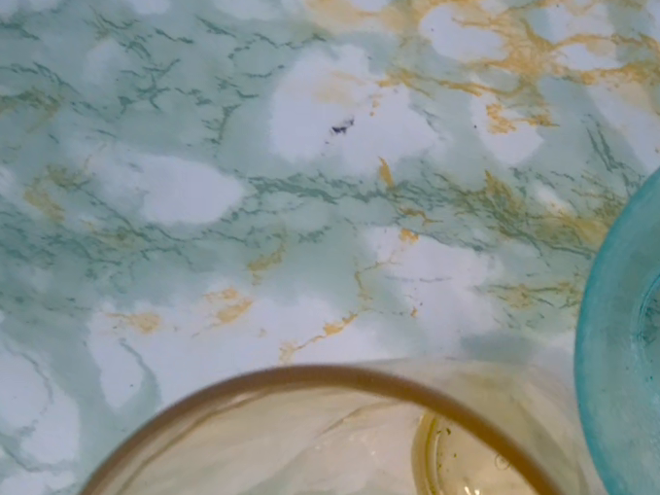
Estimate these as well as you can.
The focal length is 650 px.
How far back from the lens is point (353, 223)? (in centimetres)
It's roughly 24 cm from the lens.
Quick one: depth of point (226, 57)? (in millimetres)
Somewhere near 268 mm.
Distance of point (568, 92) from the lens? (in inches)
Its depth is about 8 in.
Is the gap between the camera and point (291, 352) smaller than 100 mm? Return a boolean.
False
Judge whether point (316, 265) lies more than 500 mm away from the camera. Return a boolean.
False
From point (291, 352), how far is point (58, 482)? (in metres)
Around 0.10 m, point to point.
